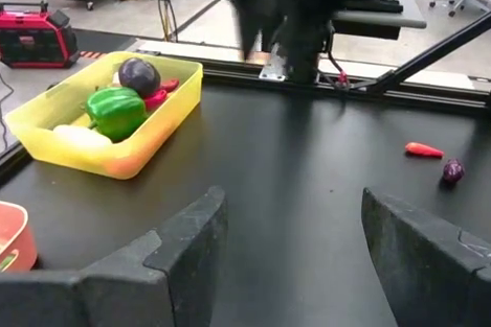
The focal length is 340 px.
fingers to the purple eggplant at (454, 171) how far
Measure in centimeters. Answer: about 42.2 cm
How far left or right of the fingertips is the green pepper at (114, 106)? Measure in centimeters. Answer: left: 22.5 cm
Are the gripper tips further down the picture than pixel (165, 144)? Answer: yes
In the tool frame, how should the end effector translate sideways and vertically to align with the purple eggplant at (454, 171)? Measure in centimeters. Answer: right: 24.3 cm, down: 13.7 cm
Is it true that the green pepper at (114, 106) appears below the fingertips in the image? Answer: no
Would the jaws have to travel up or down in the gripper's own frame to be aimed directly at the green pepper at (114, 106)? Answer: down
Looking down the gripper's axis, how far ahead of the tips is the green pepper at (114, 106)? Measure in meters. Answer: about 0.368 m
